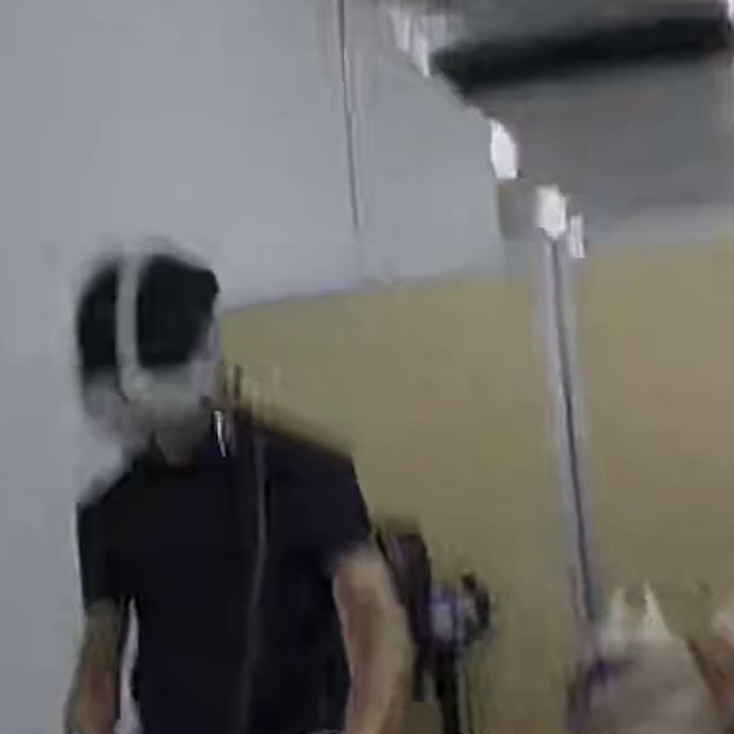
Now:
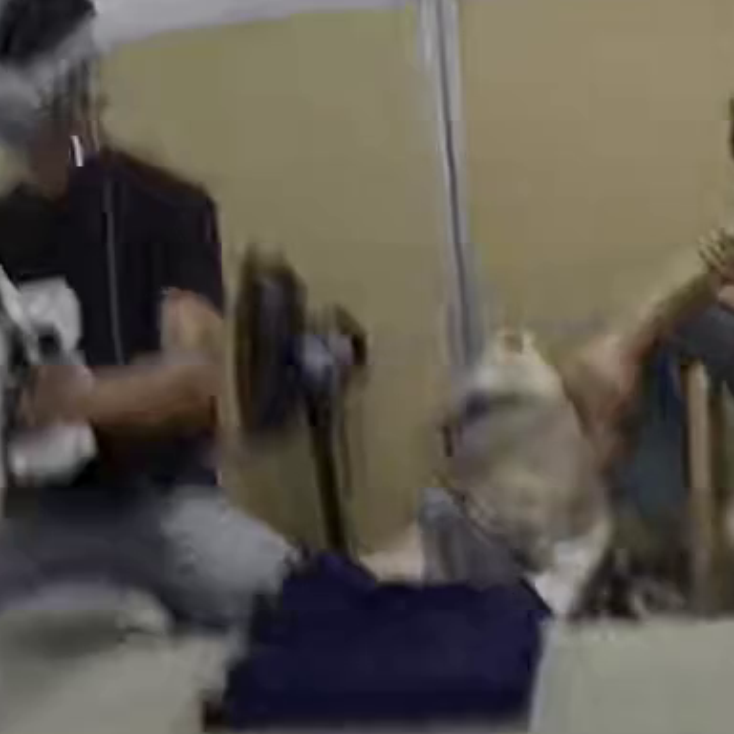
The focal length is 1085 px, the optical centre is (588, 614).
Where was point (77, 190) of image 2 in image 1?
[217, 462]
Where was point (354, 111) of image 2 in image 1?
[475, 373]
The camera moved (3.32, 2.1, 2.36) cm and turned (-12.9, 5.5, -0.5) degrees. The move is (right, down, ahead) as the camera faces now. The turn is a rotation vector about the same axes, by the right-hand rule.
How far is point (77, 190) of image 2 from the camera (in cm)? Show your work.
Same point in image 1: (217, 462)
Lens distortion: too large to triangulate
Depth by eye ≈ 130.0 cm
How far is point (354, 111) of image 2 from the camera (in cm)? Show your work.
Same point in image 1: (475, 373)
Lens distortion: too large to triangulate
Depth by eye ≈ 198.1 cm
